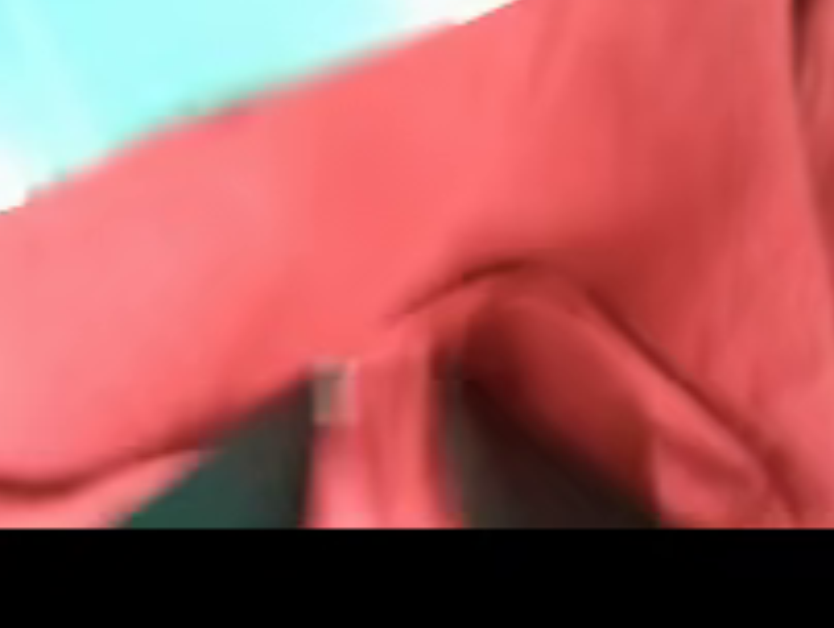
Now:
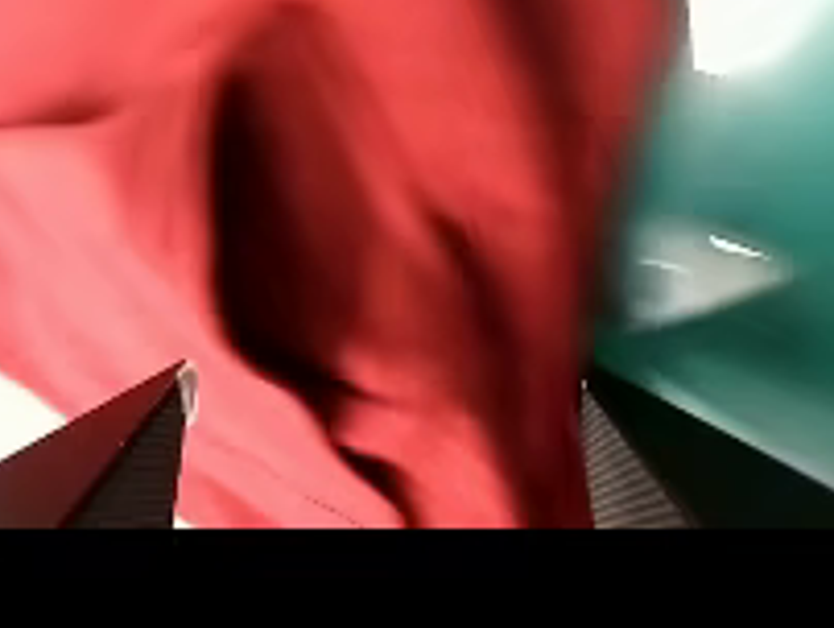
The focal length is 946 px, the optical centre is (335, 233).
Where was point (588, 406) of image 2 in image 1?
on the gripper
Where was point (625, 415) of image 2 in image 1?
on the gripper
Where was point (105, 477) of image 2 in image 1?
on the gripper
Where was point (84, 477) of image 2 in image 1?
on the gripper
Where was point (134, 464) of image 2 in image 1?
on the gripper
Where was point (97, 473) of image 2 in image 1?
on the gripper
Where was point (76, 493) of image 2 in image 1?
on the gripper
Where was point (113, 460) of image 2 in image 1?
on the gripper
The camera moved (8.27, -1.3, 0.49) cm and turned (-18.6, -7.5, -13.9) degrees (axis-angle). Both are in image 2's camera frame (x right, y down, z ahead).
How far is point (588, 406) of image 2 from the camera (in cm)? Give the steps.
Same point in image 1: it moves with the camera, so can't triangulate
Depth by eye: about 15.3 cm
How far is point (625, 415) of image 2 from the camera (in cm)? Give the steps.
Same point in image 1: it moves with the camera, so can't triangulate
Depth by eye: about 14.1 cm
